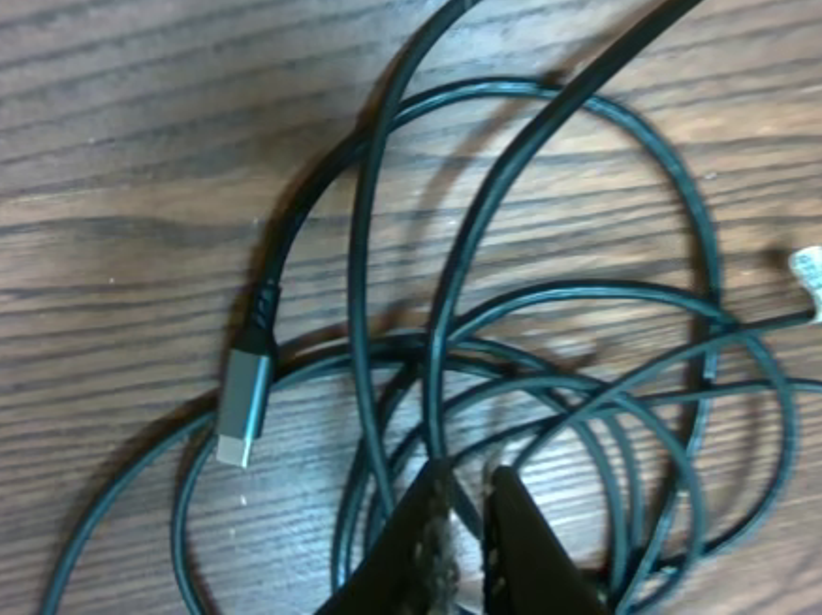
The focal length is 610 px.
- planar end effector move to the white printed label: Right by 0.087 m / up by 0.007 m.
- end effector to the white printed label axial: 0.073 m.
